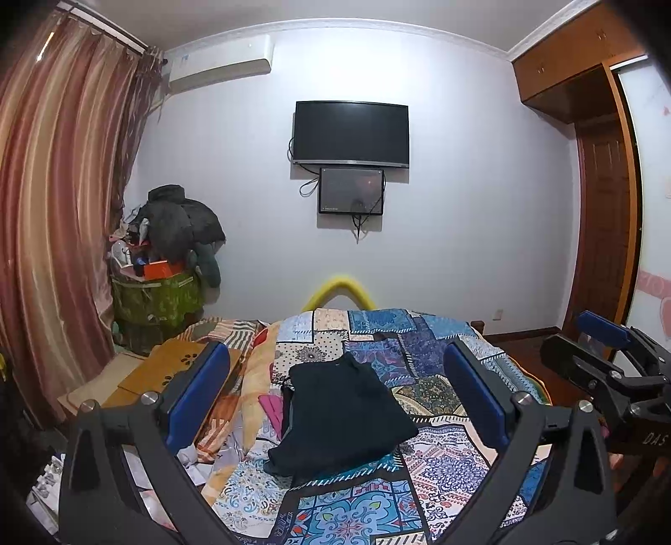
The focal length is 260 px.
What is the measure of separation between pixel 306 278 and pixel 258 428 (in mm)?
1258

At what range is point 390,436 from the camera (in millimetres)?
384

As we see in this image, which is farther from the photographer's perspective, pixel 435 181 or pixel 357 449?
pixel 435 181

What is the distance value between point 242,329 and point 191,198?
1137 millimetres

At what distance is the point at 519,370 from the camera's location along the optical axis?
23.04 inches

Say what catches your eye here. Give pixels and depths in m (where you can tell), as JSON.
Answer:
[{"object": "dark navy pants", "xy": [340, 415], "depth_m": 0.443}, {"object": "striped curtains", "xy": [55, 210]}, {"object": "television", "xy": [350, 132], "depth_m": 1.447}, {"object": "patchwork bedspread", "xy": [424, 361], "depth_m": 0.770}]

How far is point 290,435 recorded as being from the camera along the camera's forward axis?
40.2 cm

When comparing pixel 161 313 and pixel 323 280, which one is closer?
pixel 161 313

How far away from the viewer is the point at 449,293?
1731 millimetres

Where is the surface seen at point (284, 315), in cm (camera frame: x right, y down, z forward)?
(-36.4, 31.7, 177.0)

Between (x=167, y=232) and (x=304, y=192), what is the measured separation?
899 millimetres

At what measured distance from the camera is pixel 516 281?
1.71 metres

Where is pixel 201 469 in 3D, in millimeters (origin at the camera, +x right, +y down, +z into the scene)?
(-306, 451, 392)

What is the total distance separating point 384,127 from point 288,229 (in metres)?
0.91

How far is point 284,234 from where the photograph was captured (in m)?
1.65

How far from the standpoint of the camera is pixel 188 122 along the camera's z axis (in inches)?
57.68

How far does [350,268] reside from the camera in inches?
66.75

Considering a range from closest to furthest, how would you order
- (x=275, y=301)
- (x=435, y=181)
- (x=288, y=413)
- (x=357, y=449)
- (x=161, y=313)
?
(x=357, y=449), (x=288, y=413), (x=161, y=313), (x=435, y=181), (x=275, y=301)
